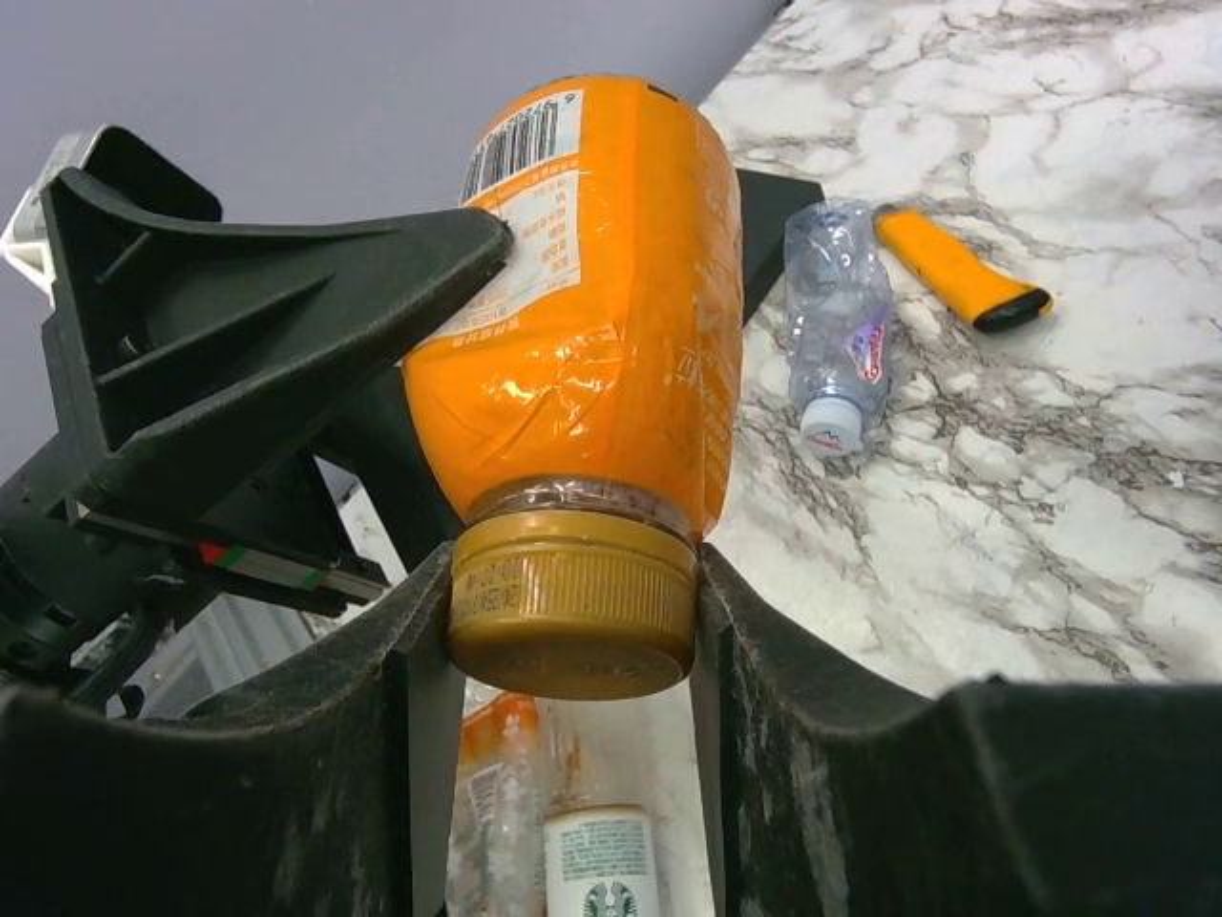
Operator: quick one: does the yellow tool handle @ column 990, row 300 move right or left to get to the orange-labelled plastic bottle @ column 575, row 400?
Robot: left
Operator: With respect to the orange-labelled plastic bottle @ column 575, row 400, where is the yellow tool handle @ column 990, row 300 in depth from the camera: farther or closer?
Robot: farther
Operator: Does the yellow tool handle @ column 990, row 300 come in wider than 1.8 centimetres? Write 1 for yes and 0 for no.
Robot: 1
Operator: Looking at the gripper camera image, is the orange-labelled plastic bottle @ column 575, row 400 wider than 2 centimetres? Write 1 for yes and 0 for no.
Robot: 1
